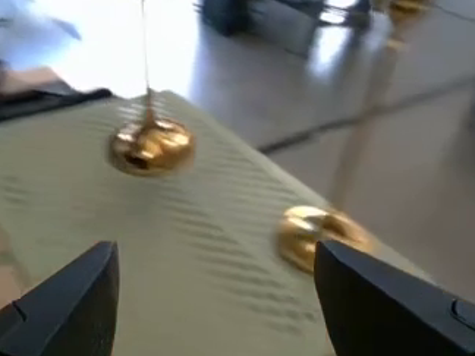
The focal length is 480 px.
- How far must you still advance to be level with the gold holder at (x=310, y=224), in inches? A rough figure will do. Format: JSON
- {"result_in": 8}
